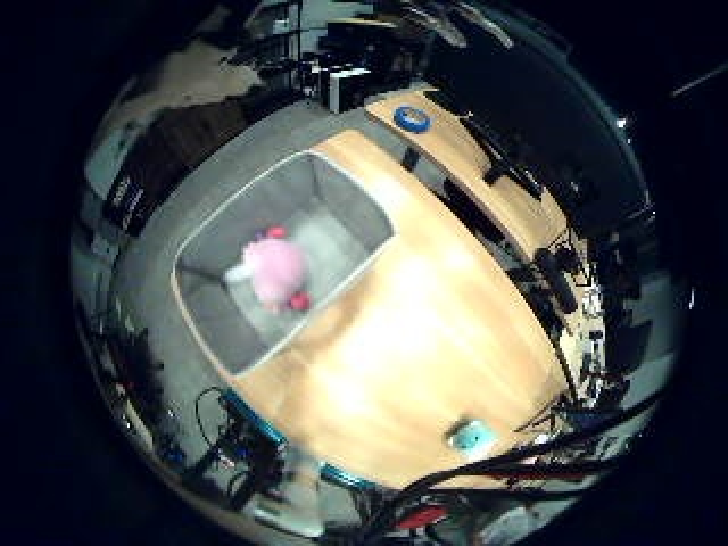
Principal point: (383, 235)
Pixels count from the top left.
How far does the camera sit from the point at (283, 123), in centimeters? 138.5 centimetres.
How far does the camera sit from the point at (508, 296), in centimeters? 43.2 centimetres.
How far does the camera sit from the point at (483, 349), in centimeters? 37.3 centimetres.
How far does the camera sit from the point at (399, 287), in centimeters? 38.6 centimetres.
How far does the camera sit from the point at (492, 230), in centimeters? 78.3 centimetres.
